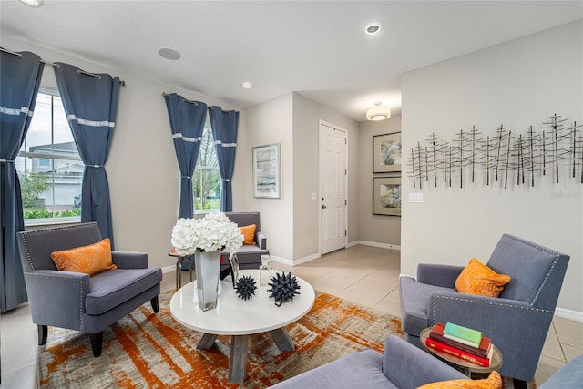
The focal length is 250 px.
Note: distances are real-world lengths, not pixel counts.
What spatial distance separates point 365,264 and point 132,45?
4.30m

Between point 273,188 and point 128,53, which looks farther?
point 273,188

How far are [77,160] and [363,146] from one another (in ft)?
16.5

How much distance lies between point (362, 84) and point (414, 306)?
10.3 ft

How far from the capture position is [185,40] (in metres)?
2.62

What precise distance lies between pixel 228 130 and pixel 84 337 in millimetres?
3365

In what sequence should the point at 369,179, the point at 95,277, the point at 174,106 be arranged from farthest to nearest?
the point at 369,179, the point at 174,106, the point at 95,277

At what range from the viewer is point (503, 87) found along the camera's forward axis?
2670 mm

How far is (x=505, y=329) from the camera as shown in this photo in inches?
56.6

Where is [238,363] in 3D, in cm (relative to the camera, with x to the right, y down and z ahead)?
(-34, 107, 157)

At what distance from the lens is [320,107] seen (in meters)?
4.57

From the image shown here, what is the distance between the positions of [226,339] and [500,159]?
326 centimetres

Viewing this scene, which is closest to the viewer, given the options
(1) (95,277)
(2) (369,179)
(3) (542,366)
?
(3) (542,366)

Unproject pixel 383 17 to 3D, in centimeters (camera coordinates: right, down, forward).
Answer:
(84, -161, 227)

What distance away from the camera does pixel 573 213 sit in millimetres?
2361

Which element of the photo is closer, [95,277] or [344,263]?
[95,277]

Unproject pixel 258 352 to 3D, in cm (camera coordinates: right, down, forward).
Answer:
(-25, 118, 187)

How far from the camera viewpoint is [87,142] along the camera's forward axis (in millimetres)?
2941

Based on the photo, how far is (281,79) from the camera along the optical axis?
3543 millimetres

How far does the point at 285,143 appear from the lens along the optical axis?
13.5 feet

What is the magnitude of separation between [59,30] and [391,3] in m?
3.17

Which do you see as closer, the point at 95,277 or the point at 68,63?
the point at 95,277

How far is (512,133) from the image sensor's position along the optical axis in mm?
2635
